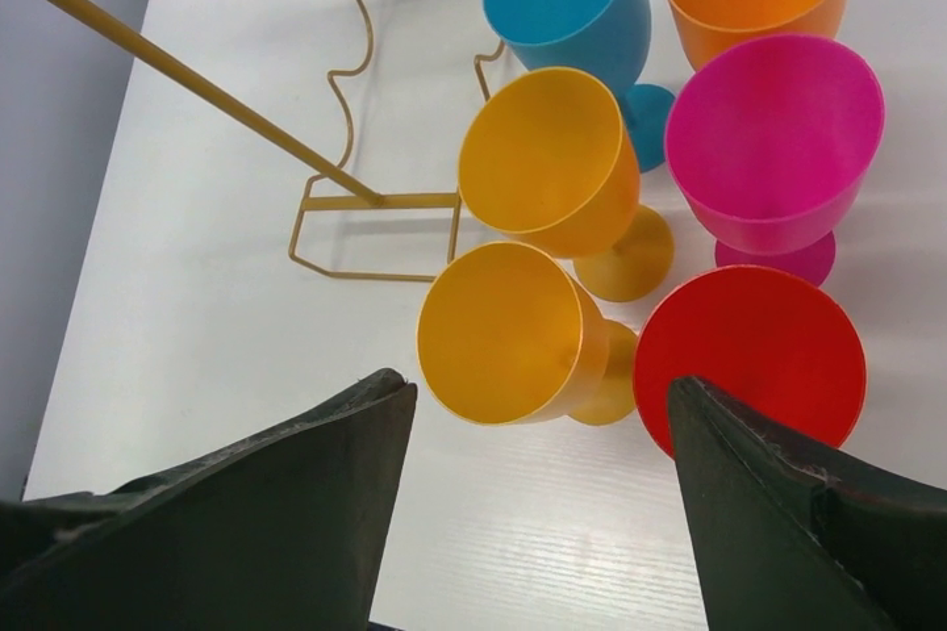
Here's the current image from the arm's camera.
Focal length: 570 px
Query: Suppose the pink cup at (x=779, y=111) and the blue cup at (x=588, y=46) swapped spots. In the image, which side of the pink cup at (x=779, y=111) would the blue cup at (x=588, y=46) then be on: right or left?
Result: right
Query: Does nudging the blue cup at (x=588, y=46) on its right side, as the camera sees it, move it closer or farther, relative to the pink cup at (x=779, y=111)?
Result: farther
